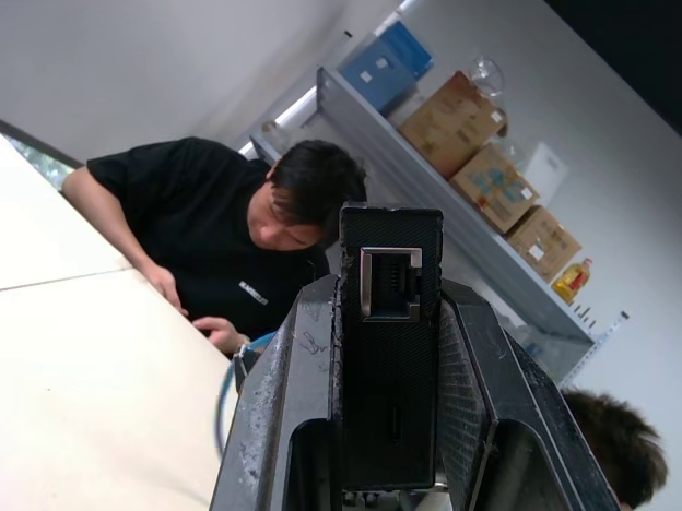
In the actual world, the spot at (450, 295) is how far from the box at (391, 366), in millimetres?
18 mm.

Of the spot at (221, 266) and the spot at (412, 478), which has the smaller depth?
The spot at (412, 478).

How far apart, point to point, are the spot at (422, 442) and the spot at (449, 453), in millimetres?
12 mm.

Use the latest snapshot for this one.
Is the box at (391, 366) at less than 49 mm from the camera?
No.

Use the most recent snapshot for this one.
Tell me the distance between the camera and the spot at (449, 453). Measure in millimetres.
76 mm.

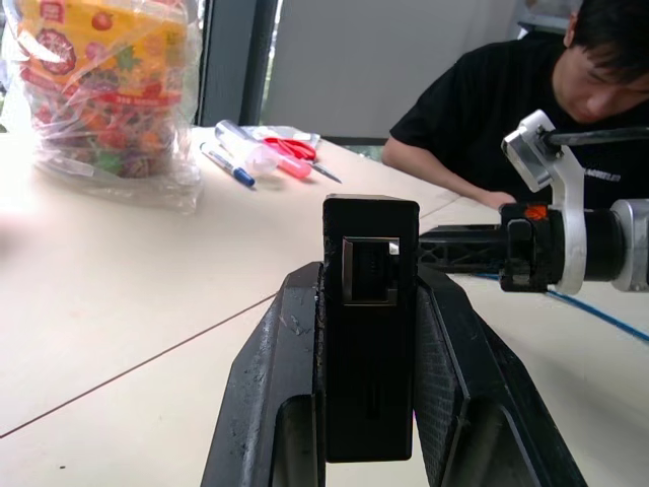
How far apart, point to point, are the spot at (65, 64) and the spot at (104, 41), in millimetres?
33 mm.

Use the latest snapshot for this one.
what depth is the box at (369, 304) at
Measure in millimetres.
82 mm.

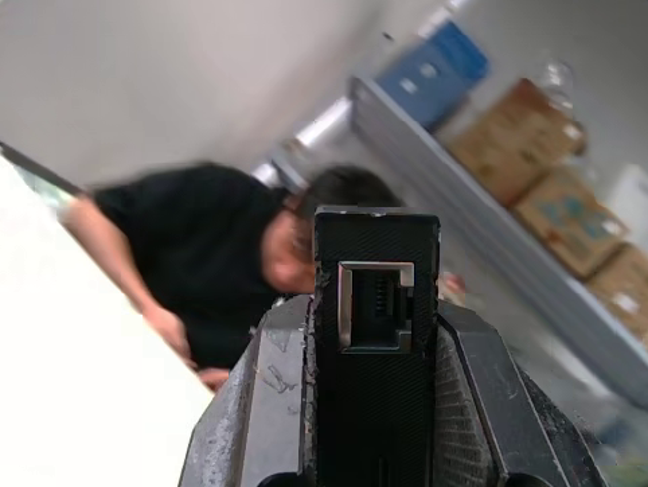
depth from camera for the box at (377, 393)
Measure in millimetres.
86 mm.

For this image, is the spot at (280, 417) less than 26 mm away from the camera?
No.

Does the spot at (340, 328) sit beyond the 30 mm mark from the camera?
Yes.

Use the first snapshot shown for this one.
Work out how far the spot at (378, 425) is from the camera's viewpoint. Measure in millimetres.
86 mm.

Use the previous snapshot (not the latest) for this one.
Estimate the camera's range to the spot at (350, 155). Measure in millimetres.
685 mm.

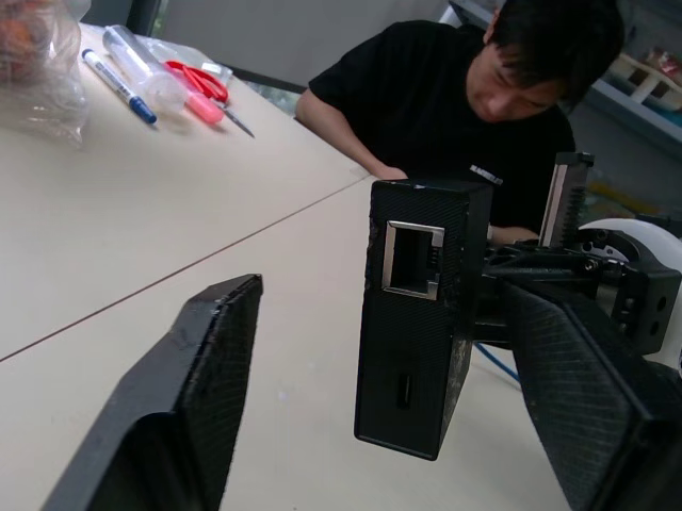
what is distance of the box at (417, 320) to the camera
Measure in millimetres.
92 mm.

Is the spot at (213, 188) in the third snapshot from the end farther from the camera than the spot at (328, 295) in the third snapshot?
Yes.

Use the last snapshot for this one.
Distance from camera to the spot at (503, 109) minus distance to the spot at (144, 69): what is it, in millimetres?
366 mm.

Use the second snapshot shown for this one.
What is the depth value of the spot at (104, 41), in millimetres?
298 mm.

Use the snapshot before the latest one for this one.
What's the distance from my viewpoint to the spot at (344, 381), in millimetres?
86 mm.

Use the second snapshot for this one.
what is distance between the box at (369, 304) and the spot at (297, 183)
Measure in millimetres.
454 mm.

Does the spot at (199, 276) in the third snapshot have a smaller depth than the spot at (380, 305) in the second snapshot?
No.

